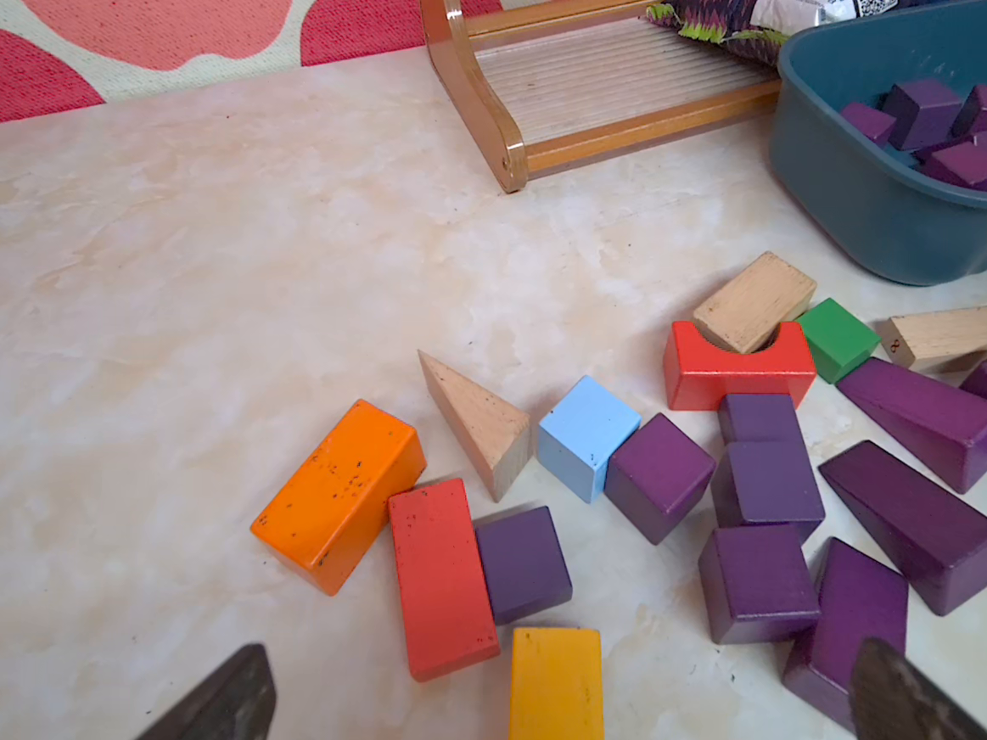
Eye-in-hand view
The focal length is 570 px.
The breadth of the brick seen at <663, 469> is about 4 centimeters.
